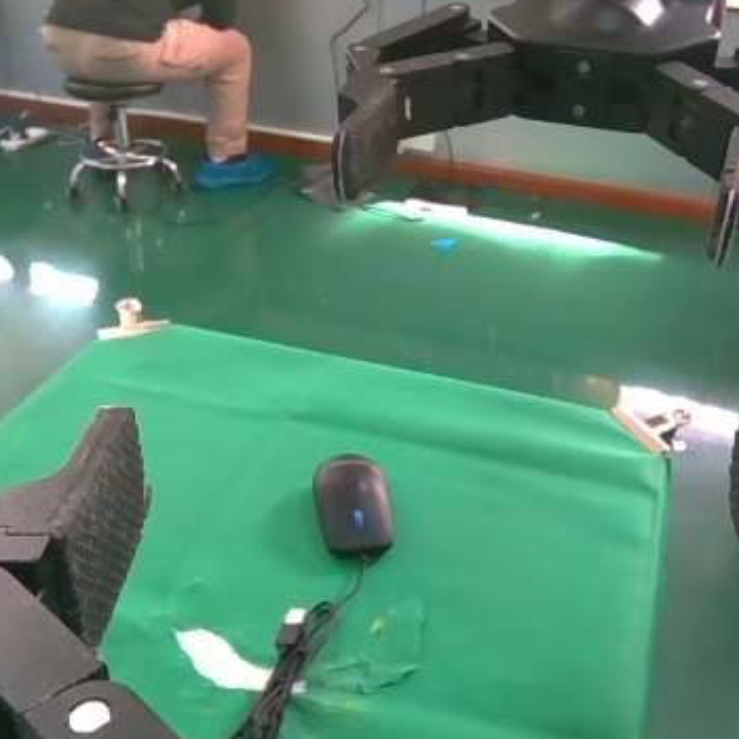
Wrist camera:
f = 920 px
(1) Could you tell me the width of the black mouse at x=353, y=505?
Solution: 6.1cm
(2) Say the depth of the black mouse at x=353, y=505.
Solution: 75.5cm
